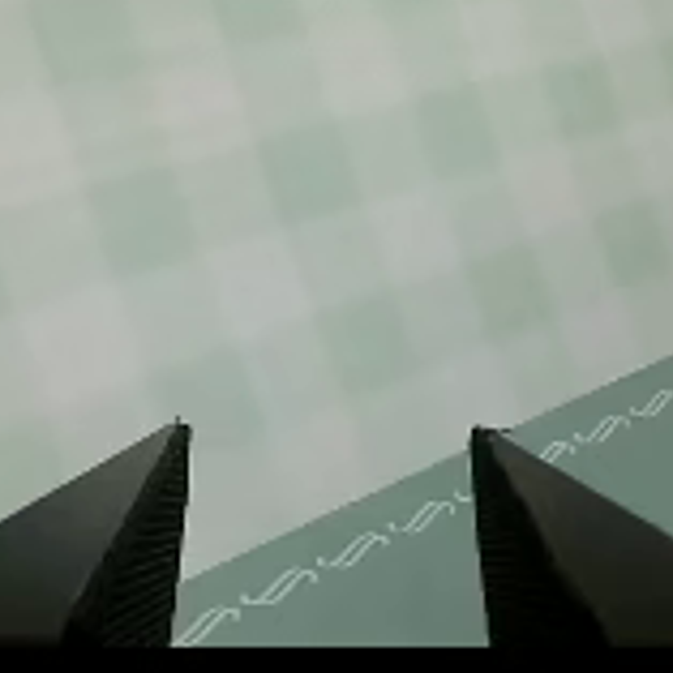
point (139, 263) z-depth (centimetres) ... 40.2
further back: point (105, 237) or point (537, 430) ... point (537, 430)
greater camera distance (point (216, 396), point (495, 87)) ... point (495, 87)
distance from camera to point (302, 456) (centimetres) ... 41.9
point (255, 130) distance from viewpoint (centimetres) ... 43.1
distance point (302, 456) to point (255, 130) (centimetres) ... 13.7
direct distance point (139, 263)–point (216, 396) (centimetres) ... 6.0
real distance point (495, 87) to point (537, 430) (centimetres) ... 16.3
